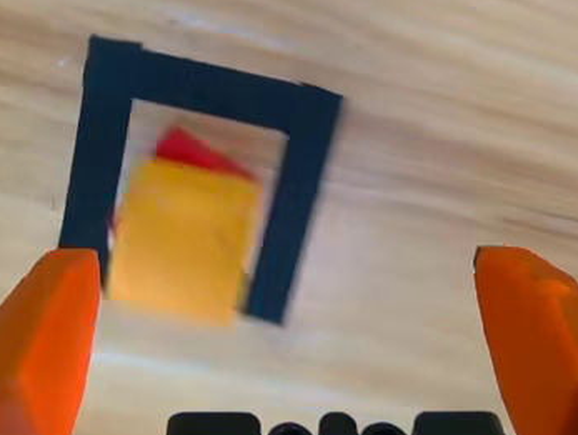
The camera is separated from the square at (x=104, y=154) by 262 mm.
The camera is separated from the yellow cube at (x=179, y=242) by 192 mm.
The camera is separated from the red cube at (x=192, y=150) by 264 mm.
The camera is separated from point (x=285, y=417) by 299 mm.
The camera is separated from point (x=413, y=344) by 294 mm.
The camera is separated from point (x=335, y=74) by 262 mm.
